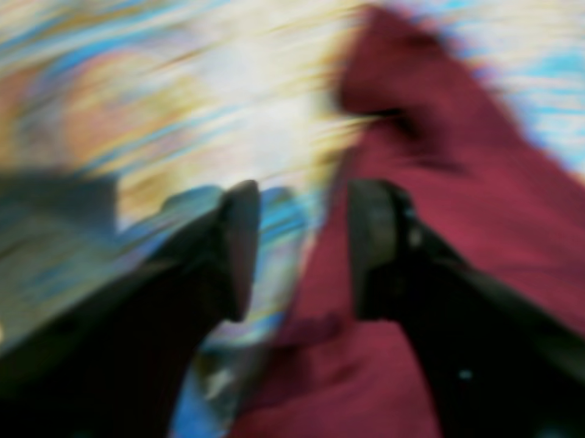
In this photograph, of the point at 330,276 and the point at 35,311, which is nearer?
the point at 35,311

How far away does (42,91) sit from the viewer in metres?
0.123

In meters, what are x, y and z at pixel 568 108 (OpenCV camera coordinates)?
(0.202, -0.081, 0.227)

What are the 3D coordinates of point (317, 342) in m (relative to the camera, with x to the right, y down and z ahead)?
(0.012, 0.057, 0.151)

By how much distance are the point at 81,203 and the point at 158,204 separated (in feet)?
0.085

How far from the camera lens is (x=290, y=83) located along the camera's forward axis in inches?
6.05

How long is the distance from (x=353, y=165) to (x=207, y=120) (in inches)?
2.78

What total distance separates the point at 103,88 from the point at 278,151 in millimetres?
70

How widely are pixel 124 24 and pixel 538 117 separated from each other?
0.810 ft

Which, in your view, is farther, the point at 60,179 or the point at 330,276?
the point at 330,276

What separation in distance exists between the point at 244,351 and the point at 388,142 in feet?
0.401

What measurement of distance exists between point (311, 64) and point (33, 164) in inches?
4.68

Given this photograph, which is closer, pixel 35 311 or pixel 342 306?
pixel 35 311

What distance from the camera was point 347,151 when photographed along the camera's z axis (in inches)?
6.42

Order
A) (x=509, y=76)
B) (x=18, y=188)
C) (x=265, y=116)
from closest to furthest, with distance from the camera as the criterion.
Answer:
(x=18, y=188) < (x=265, y=116) < (x=509, y=76)

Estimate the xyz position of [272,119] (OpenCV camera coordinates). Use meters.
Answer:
(-0.009, -0.045, 0.151)

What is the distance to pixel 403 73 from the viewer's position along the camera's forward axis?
6.83 inches

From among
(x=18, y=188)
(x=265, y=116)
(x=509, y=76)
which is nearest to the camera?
(x=18, y=188)

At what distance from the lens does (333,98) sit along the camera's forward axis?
16.1 centimetres

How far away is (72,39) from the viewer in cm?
12.5

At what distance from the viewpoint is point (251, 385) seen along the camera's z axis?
0.489 ft

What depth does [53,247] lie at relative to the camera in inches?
4.88

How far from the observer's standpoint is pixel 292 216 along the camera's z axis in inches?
6.05
